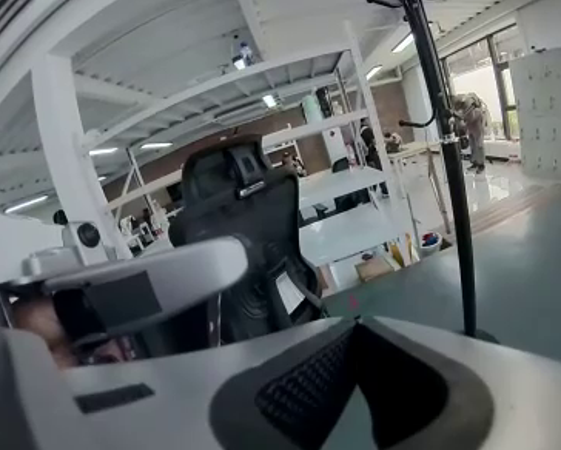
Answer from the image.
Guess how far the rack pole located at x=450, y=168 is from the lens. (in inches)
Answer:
About 19.5 in from the camera.
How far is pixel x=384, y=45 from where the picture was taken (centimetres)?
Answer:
Looks like 324.1 cm.
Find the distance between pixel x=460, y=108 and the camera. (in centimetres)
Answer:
I'd estimate 293.3 cm.
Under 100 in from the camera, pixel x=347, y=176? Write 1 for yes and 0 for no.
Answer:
1
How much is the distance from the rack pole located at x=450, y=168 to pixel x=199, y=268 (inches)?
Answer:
Looks like 25.0 in.
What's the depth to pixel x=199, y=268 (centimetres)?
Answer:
Estimated at 12.4 cm.
